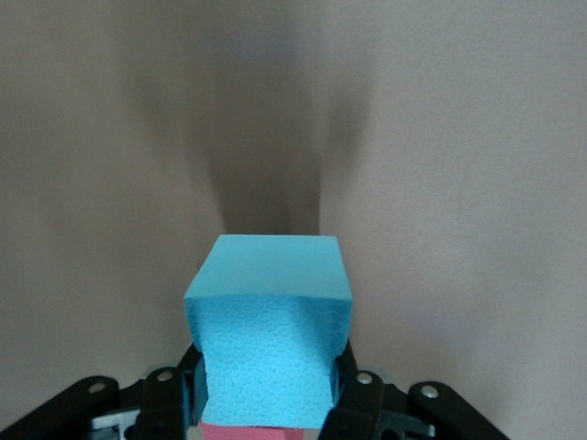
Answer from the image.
* **the surface at <288, 210> range from camera:** 229 mm
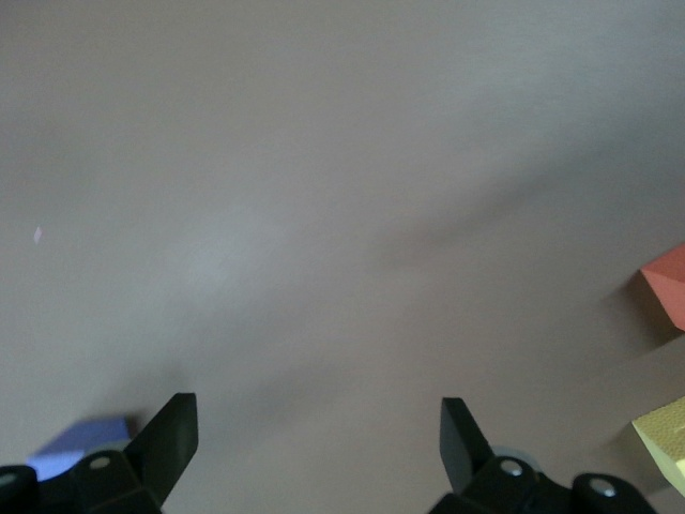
* **the surface at <47, 150> range from camera:** 382 mm
